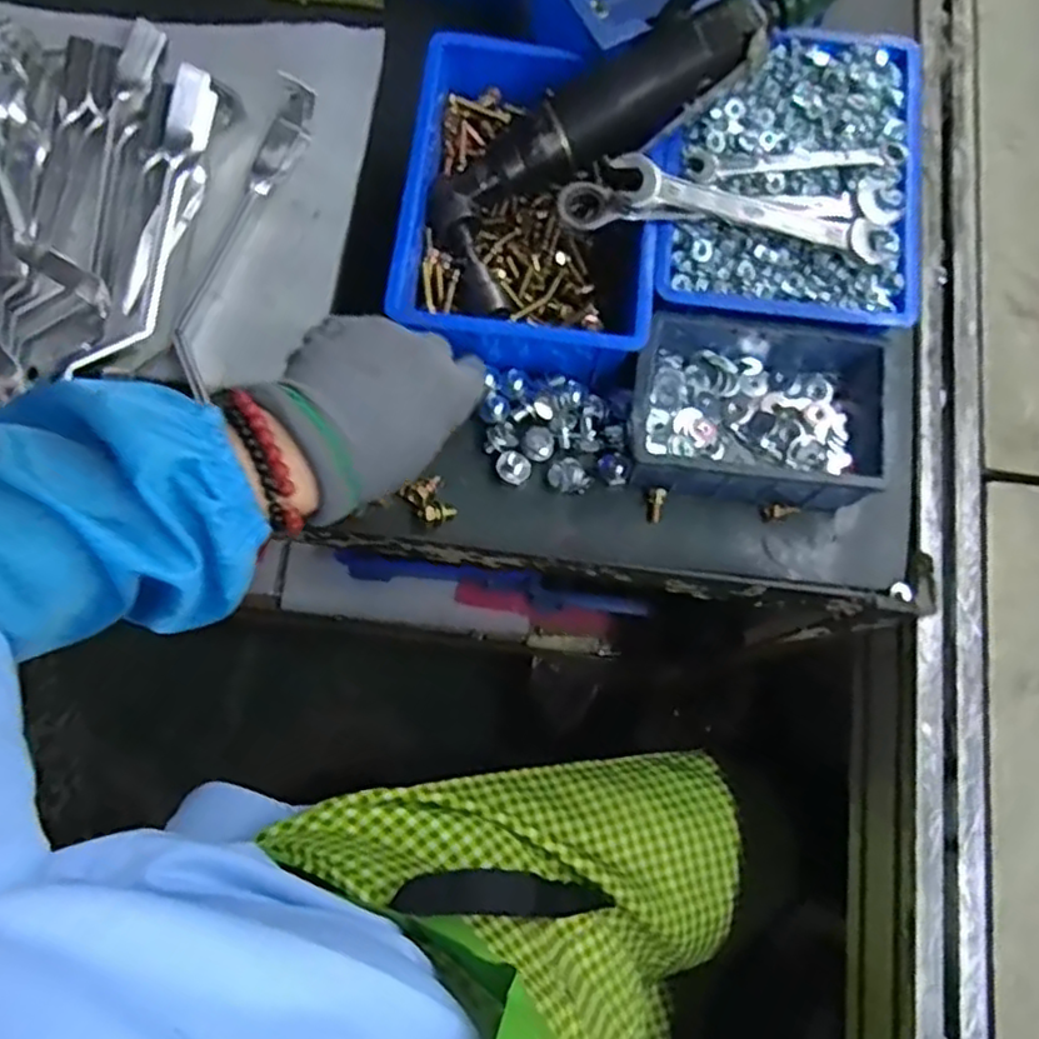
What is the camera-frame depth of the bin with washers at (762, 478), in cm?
45.9
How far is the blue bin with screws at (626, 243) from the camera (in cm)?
48.0
